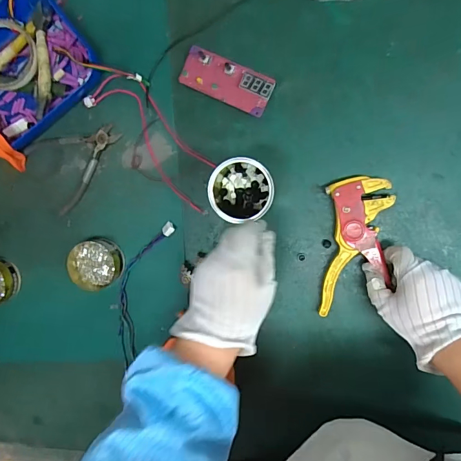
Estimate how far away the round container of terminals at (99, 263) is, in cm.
52.2
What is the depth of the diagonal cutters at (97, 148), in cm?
52.3
